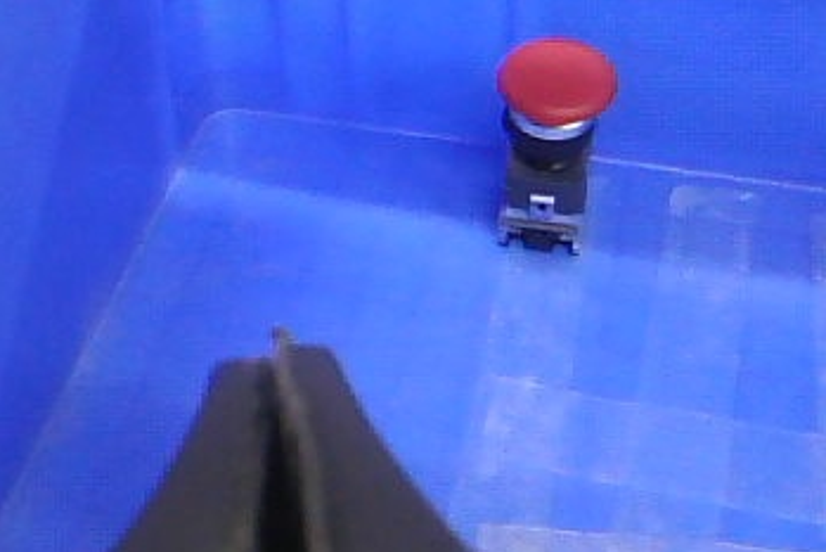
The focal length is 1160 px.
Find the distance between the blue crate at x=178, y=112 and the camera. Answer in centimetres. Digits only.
45.2
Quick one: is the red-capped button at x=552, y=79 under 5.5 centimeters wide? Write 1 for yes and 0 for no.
1
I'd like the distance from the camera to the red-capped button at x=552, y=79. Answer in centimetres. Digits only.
36.7
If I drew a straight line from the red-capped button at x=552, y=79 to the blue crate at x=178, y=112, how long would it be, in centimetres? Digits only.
15.2
